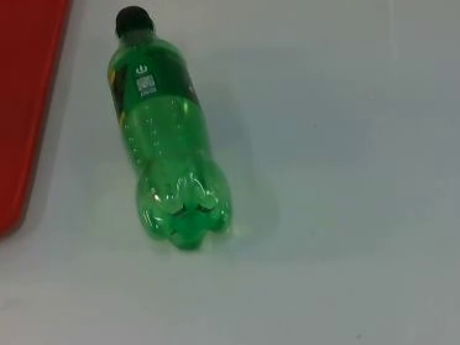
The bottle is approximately 0.055 meters in width.
